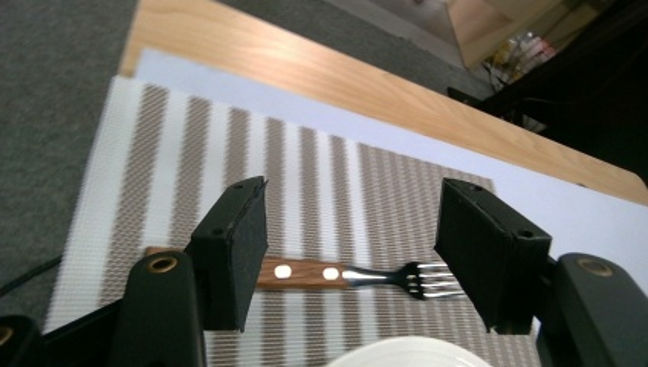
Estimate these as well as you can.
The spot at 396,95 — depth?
It's 32.3 cm away.
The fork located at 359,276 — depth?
It's 19.3 cm away.
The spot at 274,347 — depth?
It's 15.7 cm away.
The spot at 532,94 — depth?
It's 147.0 cm away.
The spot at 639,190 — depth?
It's 56.1 cm away.
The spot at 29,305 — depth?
It's 63.1 cm away.
